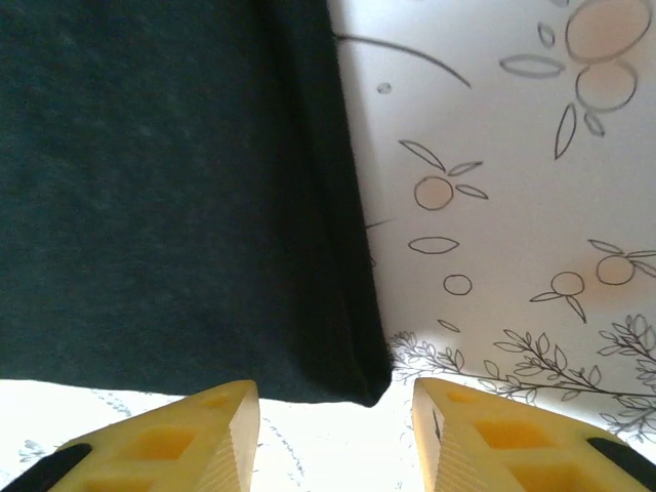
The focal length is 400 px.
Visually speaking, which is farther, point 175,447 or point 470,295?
point 470,295

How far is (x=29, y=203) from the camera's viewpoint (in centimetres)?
12.0

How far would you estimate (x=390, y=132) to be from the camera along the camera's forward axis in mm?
90

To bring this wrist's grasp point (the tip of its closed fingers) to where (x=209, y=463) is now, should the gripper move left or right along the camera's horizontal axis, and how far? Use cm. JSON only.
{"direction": "left", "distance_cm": 1.9}

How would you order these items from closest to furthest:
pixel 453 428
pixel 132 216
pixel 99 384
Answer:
pixel 453 428, pixel 132 216, pixel 99 384

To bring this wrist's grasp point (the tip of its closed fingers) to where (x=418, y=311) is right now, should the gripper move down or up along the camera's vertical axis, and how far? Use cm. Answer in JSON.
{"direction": "up", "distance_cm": 1.9}

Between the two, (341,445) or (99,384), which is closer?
(341,445)

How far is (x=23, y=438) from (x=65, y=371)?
10.1cm

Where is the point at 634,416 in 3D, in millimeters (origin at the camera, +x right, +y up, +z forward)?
(68, -38, 88)

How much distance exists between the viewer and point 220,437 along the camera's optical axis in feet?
0.21

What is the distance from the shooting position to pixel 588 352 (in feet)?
0.29

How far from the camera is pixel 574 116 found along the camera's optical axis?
2.98 inches

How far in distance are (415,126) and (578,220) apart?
3.9 centimetres

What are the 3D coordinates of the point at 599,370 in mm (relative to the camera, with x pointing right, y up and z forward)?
(60, -28, 88)

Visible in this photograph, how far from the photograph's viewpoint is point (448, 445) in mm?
69

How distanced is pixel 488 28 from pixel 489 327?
2.54 inches

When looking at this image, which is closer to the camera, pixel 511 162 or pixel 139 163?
pixel 511 162

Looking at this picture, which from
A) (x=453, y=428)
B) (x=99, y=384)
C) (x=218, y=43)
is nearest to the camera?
(x=453, y=428)

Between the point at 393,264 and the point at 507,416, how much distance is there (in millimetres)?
42

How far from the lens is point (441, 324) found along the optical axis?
0.325 ft

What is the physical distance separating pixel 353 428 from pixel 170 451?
0.206 ft

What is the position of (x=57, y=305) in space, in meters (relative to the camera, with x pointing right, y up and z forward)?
(-0.092, -0.020, 0.133)

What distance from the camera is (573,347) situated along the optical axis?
8.9 centimetres

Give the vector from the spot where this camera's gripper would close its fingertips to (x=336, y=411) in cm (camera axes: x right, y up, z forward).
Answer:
(0.1, -1.4, 2.7)

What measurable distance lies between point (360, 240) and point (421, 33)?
4.7 cm

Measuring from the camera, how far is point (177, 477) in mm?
55

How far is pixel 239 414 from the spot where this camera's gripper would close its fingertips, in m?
0.03
